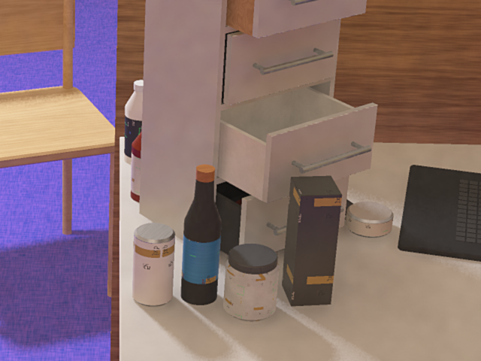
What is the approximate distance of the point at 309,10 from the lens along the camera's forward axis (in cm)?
215.1

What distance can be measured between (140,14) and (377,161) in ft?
1.907

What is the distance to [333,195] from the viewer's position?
2.097 meters

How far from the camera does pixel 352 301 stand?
2199 mm

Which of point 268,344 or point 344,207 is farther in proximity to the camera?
point 344,207

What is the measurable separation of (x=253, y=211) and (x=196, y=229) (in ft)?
0.542

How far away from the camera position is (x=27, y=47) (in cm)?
363.0

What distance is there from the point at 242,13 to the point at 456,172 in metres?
0.738

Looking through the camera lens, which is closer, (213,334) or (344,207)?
(213,334)

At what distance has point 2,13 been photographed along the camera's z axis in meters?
3.558

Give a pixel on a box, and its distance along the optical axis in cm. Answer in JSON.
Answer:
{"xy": [311, 240], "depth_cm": 212.6}

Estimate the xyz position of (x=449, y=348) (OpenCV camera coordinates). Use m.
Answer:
(0.328, 0.263, 2.088)

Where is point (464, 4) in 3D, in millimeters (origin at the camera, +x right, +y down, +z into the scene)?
(477, -373, 2833)

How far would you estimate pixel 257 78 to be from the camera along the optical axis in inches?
87.20

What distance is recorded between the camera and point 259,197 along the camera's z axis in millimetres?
2191

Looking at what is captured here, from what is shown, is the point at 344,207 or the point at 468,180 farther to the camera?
the point at 468,180

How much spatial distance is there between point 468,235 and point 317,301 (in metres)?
0.382

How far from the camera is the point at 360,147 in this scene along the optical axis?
2.251 metres
